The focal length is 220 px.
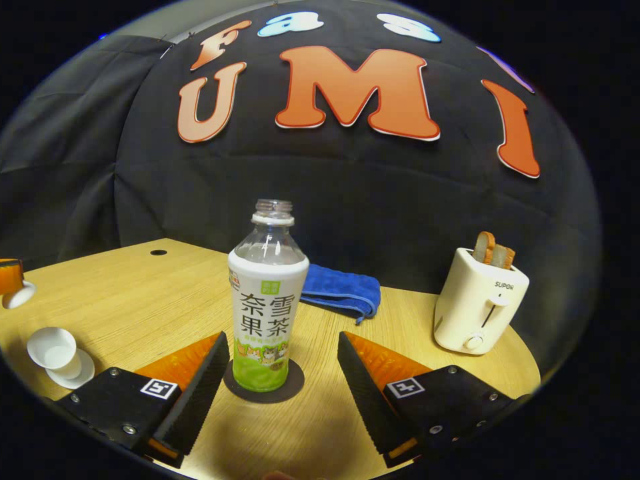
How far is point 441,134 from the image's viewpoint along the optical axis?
10.60 inches

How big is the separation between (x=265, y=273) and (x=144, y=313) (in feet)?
0.784

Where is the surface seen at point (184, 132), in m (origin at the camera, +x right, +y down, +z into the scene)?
(-0.340, -0.334, 0.407)

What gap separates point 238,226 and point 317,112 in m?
0.316

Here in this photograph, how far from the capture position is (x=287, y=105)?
12.80 inches

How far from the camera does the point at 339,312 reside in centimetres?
29.1

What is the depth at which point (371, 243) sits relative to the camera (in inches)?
14.57

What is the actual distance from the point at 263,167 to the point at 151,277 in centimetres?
32.4

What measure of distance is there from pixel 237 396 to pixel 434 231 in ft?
1.225

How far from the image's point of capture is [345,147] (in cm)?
32.6

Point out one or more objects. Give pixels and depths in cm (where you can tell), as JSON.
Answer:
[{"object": "dark coaster", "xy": [289, 387], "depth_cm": 14.4}, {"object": "lid", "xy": [19, 297]}, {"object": "uncapped water bottle", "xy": [267, 313]}, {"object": "open white teacup", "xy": [51, 347]}, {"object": "folded blue towel", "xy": [339, 293], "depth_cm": 28.7}, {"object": "cream toaster", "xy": [479, 307]}]

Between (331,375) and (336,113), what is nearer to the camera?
(331,375)

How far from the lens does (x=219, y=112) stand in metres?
0.367

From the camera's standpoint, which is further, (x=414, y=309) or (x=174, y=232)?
(x=174, y=232)

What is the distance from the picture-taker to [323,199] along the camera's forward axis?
36.7 centimetres

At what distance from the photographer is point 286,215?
117 mm

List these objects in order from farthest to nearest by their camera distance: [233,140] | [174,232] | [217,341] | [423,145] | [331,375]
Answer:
[174,232] > [233,140] > [423,145] > [331,375] > [217,341]

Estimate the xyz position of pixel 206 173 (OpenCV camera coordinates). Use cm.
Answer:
(-25.9, -18.4, 42.3)
